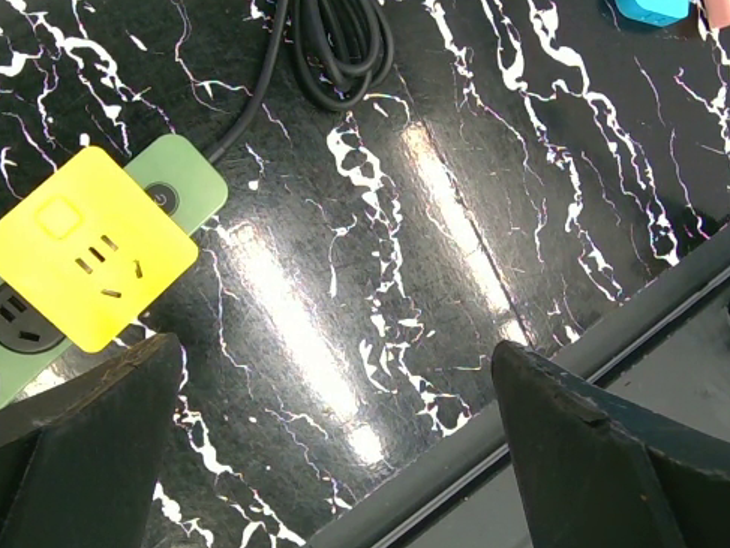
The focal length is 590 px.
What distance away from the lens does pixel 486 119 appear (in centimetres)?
38.1

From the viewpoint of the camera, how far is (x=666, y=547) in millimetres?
73

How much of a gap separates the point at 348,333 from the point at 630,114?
0.26m

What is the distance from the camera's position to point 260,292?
0.33 metres

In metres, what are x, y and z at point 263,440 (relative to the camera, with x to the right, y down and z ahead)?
(-0.059, 0.096, 0.332)

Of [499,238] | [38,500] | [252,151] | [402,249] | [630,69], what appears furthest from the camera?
[630,69]

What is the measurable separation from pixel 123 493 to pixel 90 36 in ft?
0.88

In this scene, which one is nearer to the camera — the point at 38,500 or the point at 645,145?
the point at 38,500

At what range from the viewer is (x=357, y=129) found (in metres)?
0.35

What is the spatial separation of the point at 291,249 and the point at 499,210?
0.14 meters

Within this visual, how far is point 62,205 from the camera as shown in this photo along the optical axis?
211 mm

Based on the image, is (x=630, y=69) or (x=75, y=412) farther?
(x=630, y=69)

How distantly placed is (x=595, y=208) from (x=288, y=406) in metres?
0.25

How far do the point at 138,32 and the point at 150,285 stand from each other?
16.0 cm

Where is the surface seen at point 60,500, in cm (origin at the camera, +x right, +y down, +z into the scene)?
(-4.6, 3.5, 8.6)

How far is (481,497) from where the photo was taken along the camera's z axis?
38.3 cm

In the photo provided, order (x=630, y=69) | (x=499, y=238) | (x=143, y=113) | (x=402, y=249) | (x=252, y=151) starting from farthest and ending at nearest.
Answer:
(x=630, y=69)
(x=499, y=238)
(x=402, y=249)
(x=252, y=151)
(x=143, y=113)

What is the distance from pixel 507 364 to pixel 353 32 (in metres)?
0.25

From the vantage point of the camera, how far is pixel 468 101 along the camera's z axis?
14.79 inches

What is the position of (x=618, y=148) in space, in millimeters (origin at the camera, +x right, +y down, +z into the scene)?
(179, -89, 419)

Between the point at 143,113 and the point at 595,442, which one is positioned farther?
the point at 143,113

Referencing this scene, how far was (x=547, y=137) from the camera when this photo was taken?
397 mm

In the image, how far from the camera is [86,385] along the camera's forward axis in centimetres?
10.4
